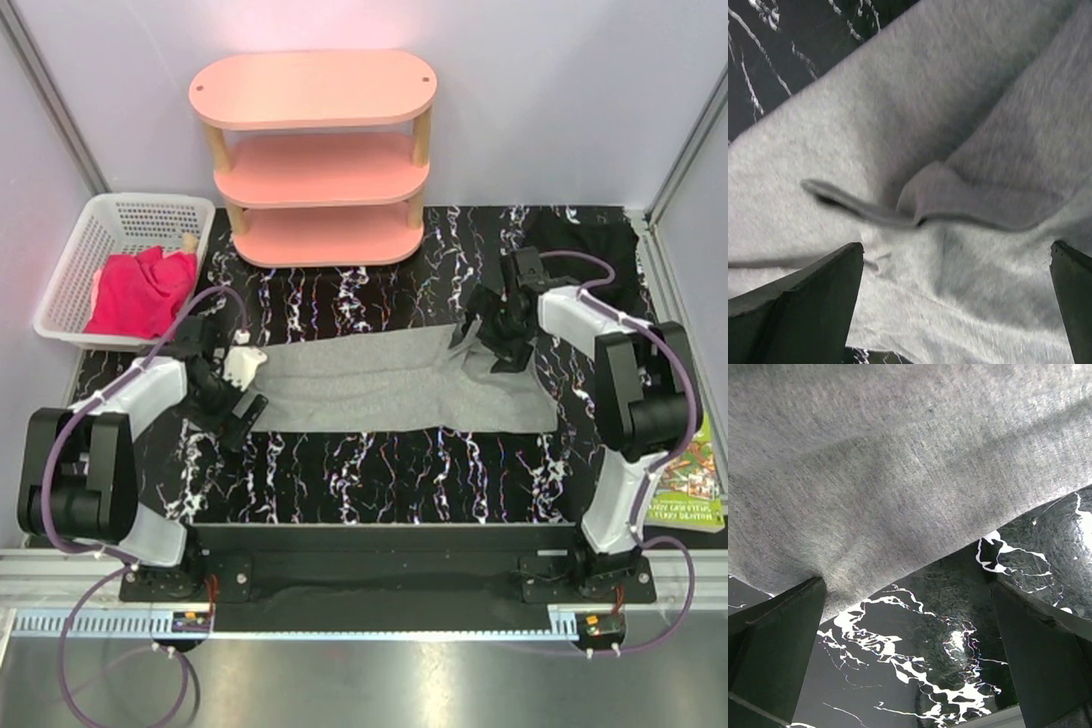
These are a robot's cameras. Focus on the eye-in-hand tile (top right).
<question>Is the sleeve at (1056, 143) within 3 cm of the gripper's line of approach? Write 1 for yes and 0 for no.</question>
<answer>0</answer>
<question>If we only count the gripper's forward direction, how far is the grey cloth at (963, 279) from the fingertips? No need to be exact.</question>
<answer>0.01 m.</answer>
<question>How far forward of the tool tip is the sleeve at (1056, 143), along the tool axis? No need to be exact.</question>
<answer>0.02 m.</answer>
